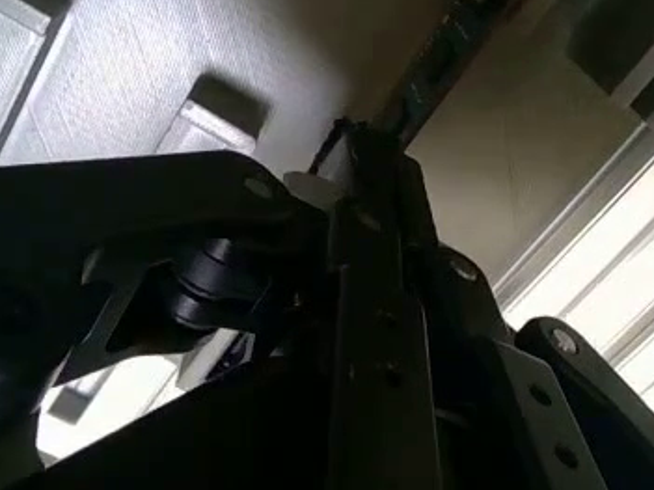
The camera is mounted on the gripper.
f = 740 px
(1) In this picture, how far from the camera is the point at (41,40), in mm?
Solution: 147 mm
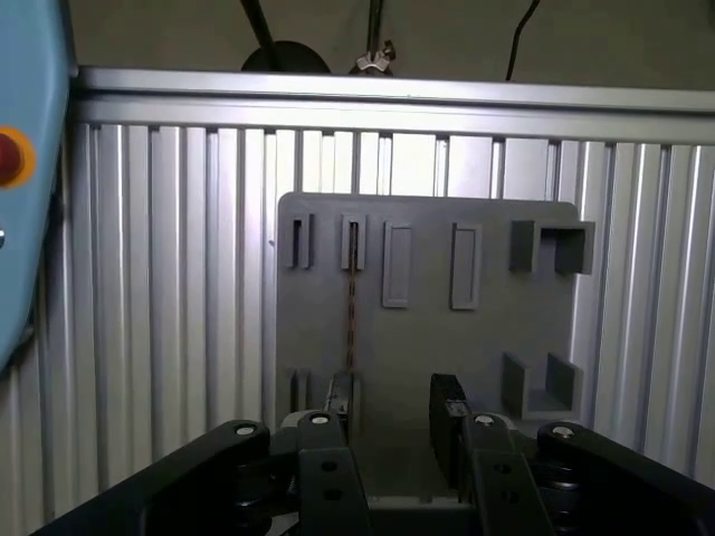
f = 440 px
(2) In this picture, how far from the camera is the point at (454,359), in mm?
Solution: 310 mm
